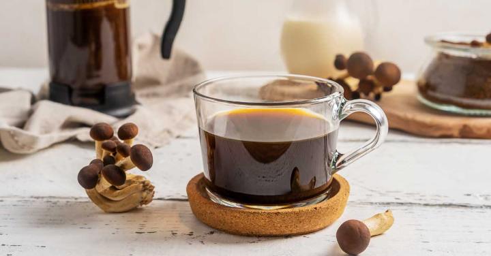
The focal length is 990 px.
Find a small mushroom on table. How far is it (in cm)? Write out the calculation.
Pixel: (114, 169)
Endpoints: (109, 124), (120, 212)
Apparent size = sqrt((120 - 109)^2 + (212 - 124)^2) = 89 px
Physical size: about 5.5 cm
Depth = focal length * physical size / apparent size = 990 * 5.5 / 89 = 61.2 cm
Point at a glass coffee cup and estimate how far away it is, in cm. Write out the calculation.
Pixel: (275, 139)
Endpoints: (201, 146), (387, 129)
Apparent size = sqrt((387 - 201)^2 + (146 - 129)^2) = 187 px
Physical size: about 11.4 cm
Depth = focal length * physical size / apparent size = 990 * 11.4 / 187 = 60.4 cm
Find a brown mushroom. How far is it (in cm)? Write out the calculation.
Pixel: (100, 136)
Endpoints: (97, 158), (103, 122)
Apparent size = sqrt((103 - 97)^2 + (158 - 122)^2) = 36 px
Physical size: about 2.3 cm
Depth = focal length * physical size / apparent size = 990 * 2.3 / 36 = 63.2 cm
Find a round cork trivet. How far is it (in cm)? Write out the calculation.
Pixel: (268, 216)
Endpoints: (193, 212), (341, 213)
Apparent size = sqrt((341 - 193)^2 + (213 - 212)^2) = 148 px
Physical size: about 9.1 cm
Depth = focal length * physical size / apparent size = 990 * 9.1 / 148 = 60.9 cm
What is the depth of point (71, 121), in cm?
83.0
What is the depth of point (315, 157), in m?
0.614
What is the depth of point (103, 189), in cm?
62.7
